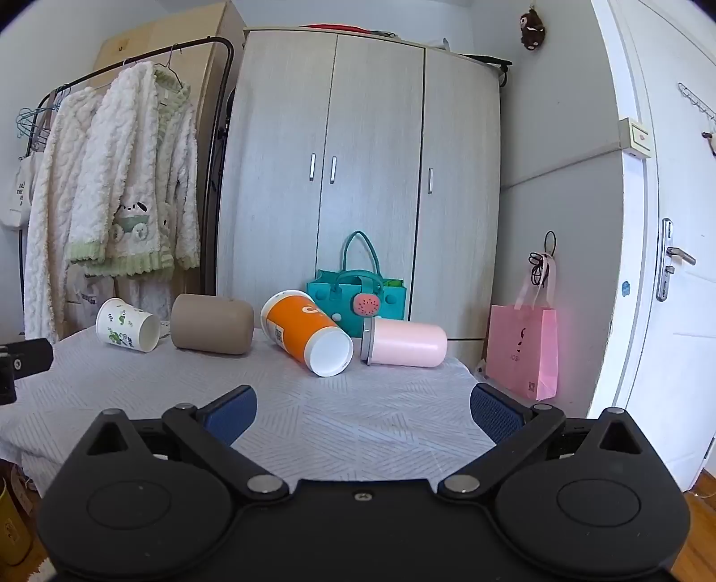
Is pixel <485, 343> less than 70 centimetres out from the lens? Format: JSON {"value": false}
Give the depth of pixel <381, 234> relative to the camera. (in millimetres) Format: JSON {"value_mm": 1139}
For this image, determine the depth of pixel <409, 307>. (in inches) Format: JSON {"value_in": 48}
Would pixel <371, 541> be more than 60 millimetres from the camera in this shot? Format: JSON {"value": false}
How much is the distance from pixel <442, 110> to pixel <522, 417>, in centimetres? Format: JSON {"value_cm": 130}
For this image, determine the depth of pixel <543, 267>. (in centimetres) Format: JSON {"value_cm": 88}
